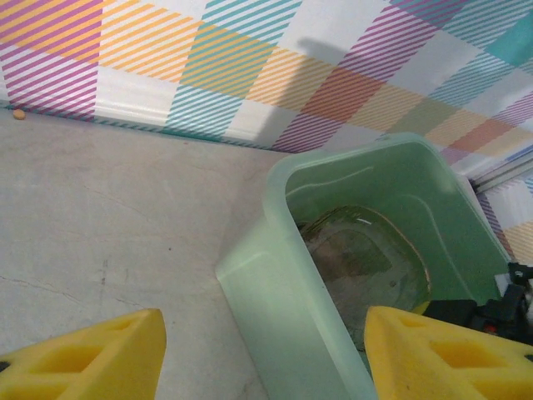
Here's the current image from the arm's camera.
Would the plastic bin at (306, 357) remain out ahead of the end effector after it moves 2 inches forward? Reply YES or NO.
YES.
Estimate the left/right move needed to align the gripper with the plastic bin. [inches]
1.3 inches to the right.
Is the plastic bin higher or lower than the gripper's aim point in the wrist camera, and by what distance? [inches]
5.8 inches down.
